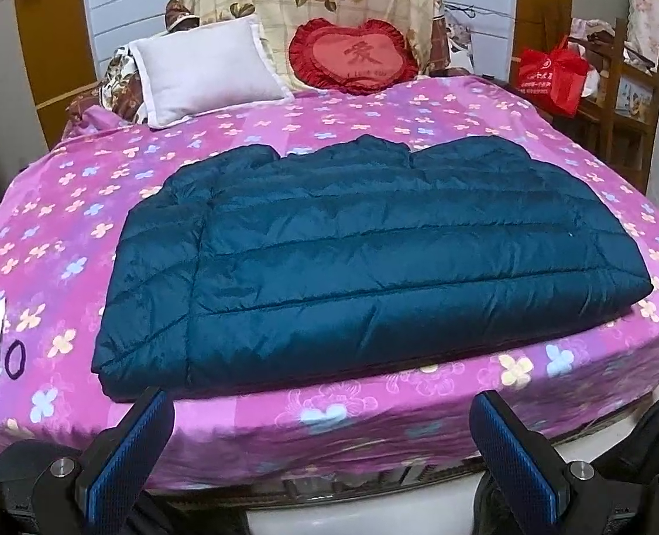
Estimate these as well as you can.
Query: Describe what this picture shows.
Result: A folded dark teal quilted item lies on a bed with a pink flowered cover, with cushions behind it and two black gripper fingers in front.
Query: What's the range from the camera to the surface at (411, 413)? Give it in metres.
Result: approx. 0.284 m
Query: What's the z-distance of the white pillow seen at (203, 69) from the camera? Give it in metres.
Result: approx. 0.856 m
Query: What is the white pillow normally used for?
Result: It is normally used to support a person's head while they rest or sleep.
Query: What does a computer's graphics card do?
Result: It processes and produces the images that are shown on the screen.
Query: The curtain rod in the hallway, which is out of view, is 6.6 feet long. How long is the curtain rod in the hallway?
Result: The curtain rod in the hallway is 6.6 feet long.
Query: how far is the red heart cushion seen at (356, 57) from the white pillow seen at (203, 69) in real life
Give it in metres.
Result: approx. 0.523 m
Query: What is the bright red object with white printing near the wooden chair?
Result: A red bag
